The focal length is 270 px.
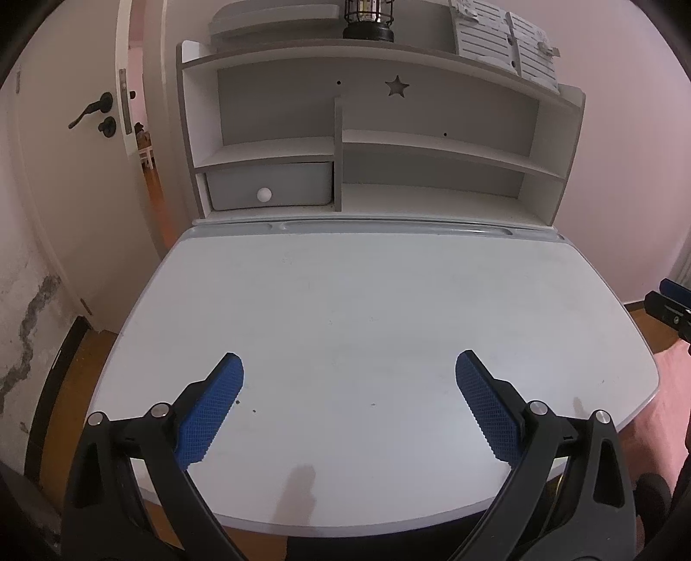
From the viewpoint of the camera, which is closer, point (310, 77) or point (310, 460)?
point (310, 460)

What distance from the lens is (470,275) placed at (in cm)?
33.3

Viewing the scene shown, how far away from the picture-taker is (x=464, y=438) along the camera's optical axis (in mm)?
175

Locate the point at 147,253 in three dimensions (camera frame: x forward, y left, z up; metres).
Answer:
(0.555, 0.528, 0.071)

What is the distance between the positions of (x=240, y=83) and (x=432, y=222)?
1.551ft

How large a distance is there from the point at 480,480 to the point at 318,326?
21.3 cm

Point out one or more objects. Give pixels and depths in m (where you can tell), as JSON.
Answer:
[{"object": "small drawer", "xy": [270, 184], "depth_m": 0.425}, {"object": "pale grey desk", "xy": [367, 302], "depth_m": 0.293}, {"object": "door", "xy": [77, 143]}, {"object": "white hutch", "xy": [375, 143], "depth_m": 0.378}]

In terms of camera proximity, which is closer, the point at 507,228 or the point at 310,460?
the point at 310,460

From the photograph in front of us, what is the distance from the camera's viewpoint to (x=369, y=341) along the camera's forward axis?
0.831 ft

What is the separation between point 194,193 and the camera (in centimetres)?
40.4

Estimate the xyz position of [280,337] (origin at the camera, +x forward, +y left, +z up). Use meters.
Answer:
(0.253, 0.065, -0.057)

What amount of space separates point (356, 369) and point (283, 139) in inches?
18.64

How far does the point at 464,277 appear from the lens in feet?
1.081

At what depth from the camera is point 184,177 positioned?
1.744ft

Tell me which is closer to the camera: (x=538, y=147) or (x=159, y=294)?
(x=159, y=294)

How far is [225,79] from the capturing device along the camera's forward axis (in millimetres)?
383

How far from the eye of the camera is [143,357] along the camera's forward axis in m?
0.216

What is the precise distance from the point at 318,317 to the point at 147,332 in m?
0.207
